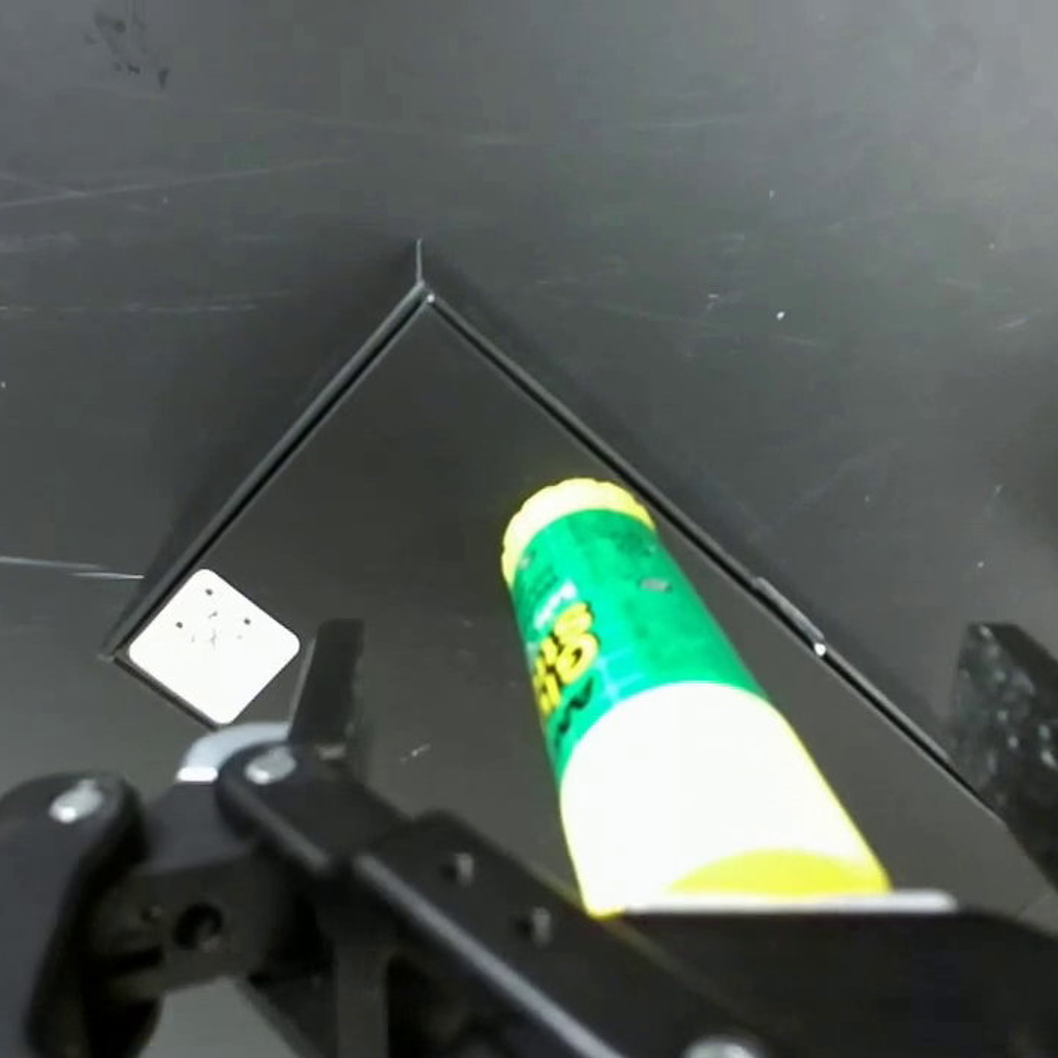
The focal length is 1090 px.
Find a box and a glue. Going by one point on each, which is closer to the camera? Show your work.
Box: pixel (433, 433), depth: about 20.5 cm
Glue: pixel (653, 688), depth: about 13.2 cm
Depths: 13.2 < 20.5
Answer: glue
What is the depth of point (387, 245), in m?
0.267
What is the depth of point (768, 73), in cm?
25.6
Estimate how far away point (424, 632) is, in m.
0.220
